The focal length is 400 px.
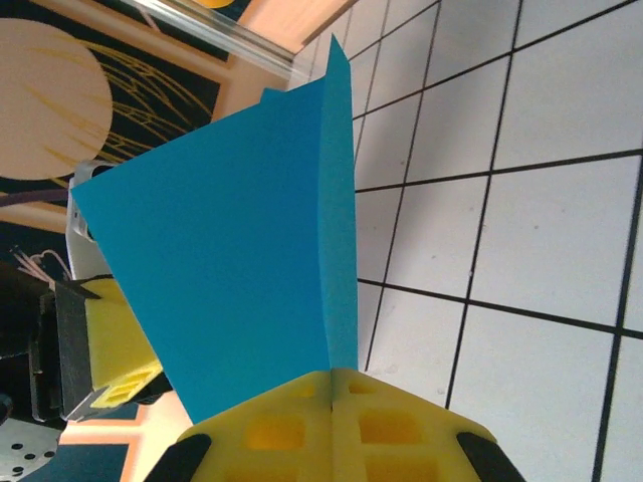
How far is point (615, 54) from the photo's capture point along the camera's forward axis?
0.242m

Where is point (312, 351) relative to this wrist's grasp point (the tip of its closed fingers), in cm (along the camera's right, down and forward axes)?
(-0.4, -0.4, 2.2)

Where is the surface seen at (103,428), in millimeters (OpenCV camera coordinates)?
(-383, 323, 693)

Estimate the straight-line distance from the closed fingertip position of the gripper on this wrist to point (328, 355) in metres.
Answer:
0.022

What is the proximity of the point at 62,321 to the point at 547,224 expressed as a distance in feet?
0.900

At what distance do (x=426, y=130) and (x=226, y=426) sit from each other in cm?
36.2

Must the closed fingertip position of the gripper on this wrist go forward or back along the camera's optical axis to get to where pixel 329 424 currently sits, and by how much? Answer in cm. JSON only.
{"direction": "back", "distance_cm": 2.7}

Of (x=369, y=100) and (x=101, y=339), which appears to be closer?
(x=101, y=339)

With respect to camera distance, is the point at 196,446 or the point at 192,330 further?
the point at 192,330

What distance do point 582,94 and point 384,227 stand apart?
7.78 inches

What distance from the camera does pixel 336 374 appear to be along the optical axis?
0.085 metres

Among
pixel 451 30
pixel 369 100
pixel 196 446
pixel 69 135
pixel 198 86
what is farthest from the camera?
pixel 198 86

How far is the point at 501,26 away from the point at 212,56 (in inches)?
23.49

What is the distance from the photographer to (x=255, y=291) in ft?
0.375

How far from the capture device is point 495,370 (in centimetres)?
26.3

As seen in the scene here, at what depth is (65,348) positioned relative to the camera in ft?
0.540

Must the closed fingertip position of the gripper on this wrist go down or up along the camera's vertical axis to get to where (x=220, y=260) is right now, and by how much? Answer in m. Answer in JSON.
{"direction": "up", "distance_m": 0.030}

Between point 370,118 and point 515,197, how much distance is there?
23.9 cm

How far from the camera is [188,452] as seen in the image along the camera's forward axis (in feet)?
0.196

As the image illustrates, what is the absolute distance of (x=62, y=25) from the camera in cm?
65.3

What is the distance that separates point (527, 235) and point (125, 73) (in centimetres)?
71.5

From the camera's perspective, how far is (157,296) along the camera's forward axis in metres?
0.116

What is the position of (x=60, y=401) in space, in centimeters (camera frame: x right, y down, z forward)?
(-12.3, 7.3, 18.5)

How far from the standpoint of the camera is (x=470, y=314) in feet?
0.950

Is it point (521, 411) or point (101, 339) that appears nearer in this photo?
point (101, 339)

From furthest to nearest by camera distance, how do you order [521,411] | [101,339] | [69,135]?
[69,135]
[521,411]
[101,339]

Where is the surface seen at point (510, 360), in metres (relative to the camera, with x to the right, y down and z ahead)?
(0.123, 0.075, 0.256)
